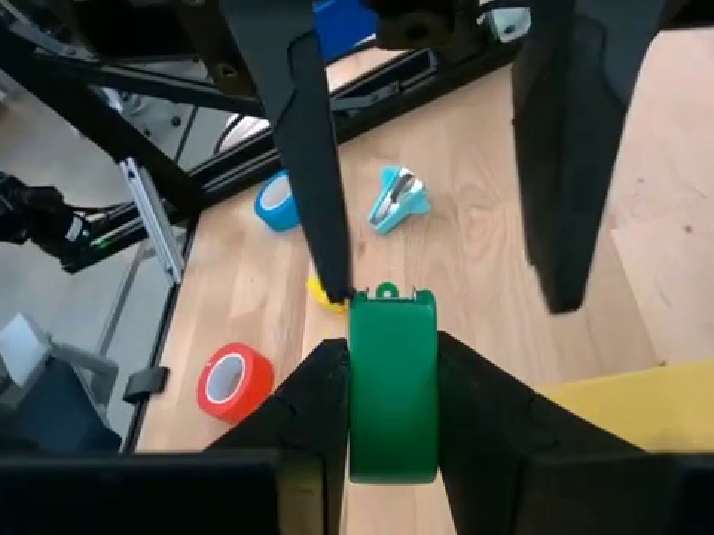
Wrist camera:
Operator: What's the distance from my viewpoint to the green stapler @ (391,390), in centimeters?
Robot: 9.2 cm
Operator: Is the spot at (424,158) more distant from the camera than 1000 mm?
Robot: No
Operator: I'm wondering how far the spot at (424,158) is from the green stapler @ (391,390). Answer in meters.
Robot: 0.365 m
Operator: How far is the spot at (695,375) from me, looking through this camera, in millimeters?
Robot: 187 mm
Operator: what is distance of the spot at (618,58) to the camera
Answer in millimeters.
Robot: 88 mm
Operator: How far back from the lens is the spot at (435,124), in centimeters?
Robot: 45.0 cm
